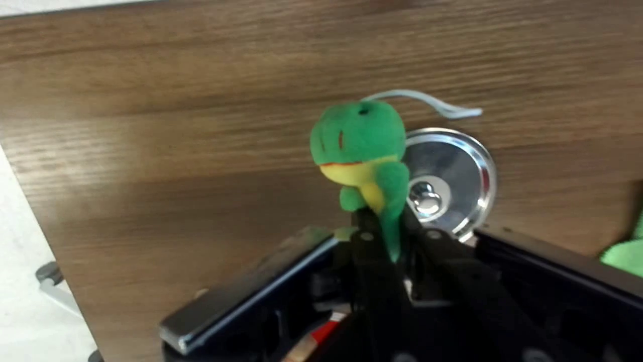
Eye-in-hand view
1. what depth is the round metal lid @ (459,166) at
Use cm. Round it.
23 centimetres.
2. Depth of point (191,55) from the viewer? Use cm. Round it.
20 centimetres.
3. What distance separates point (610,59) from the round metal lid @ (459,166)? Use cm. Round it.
10 centimetres.
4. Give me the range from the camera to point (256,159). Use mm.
230 millimetres.
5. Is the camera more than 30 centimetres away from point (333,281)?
No.
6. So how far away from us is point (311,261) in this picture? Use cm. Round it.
11 centimetres.
